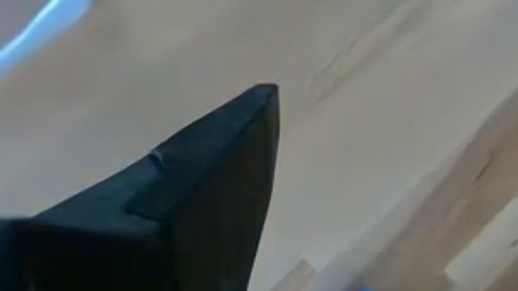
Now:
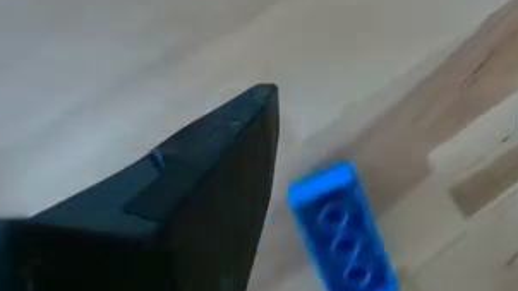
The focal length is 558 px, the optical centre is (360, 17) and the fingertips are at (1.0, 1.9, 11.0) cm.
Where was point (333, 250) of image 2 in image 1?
out of view
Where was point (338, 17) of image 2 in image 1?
[341, 146]
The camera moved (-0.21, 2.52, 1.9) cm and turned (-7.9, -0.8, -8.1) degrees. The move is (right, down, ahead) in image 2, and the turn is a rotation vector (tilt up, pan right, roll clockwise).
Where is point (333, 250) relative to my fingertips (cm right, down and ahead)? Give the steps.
Match in image 1: out of view, so can't triangulate
Estimated depth ≈ 25.2 cm
Right of the camera = (x − centre x) × depth ÷ focal length = (333 − 360) × 25.2 ÷ 558 = -1.2 cm
Down from the camera = (y − centre y) × depth ÷ focal length = (250 − 17) × 25.2 ÷ 558 = 10.5 cm
Offset = (right, down, depth) − fingertips = (-1.2, 10.5, 25.2) − (1.0, 1.9, 11.0) = (-2.2, 8.6, 14.2) cm
Would closing now pinch that exact spot? no
